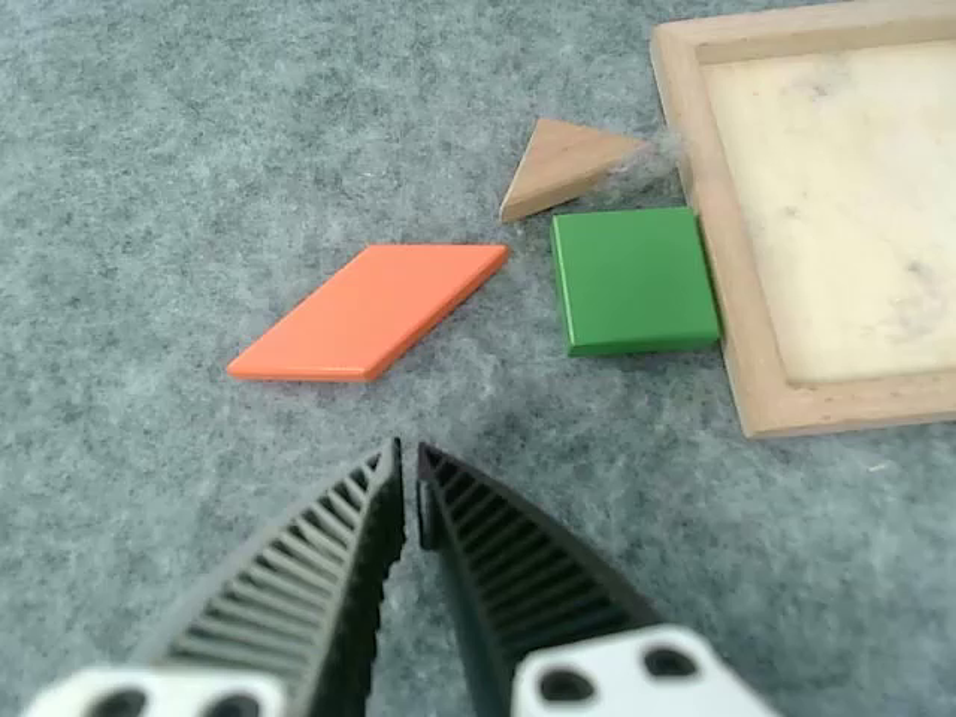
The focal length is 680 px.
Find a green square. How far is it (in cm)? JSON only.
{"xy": [635, 280], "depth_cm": 15.5}
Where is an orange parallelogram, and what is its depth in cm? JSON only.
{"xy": [371, 311], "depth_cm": 15.8}
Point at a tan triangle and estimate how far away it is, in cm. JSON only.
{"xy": [562, 166], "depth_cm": 17.3}
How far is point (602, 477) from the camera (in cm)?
14.8
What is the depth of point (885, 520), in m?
0.143
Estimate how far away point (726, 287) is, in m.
0.157
